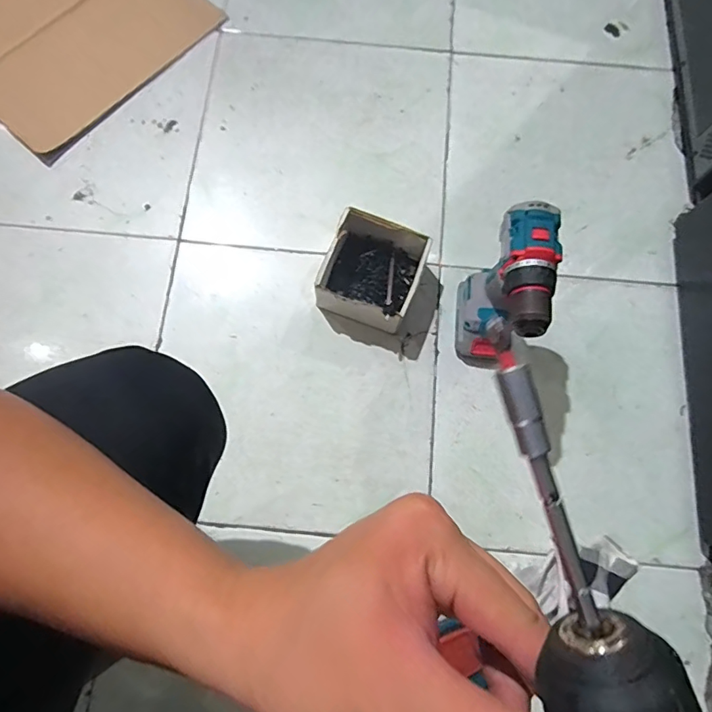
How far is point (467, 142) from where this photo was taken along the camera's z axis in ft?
2.598

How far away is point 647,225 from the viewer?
0.770 m

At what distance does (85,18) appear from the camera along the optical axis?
864mm

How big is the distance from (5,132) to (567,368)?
95.7 centimetres

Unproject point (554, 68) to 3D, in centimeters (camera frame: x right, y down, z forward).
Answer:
(33.9, -49.1, 83.5)

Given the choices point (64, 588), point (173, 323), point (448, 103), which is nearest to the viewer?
point (64, 588)

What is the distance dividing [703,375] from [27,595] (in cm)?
78.1

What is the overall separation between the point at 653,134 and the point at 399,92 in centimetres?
42.3

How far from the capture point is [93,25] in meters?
0.873

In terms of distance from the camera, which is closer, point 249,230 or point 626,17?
point 249,230

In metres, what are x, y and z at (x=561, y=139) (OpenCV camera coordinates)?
(0.337, -0.354, 0.800)

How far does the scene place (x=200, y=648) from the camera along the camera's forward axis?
17.2 centimetres

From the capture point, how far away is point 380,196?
0.777 meters

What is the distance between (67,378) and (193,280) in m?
0.415

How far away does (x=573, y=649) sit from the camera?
132mm

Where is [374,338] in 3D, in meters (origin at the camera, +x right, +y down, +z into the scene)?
(0.026, -0.025, 0.701)

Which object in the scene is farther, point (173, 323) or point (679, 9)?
point (679, 9)

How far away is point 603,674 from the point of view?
12.3cm

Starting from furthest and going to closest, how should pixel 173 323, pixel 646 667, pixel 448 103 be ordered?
pixel 448 103
pixel 173 323
pixel 646 667

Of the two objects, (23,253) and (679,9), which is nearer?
(23,253)

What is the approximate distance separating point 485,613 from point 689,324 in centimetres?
71.0

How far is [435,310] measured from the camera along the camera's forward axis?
0.728 m

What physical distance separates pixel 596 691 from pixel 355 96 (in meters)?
0.869
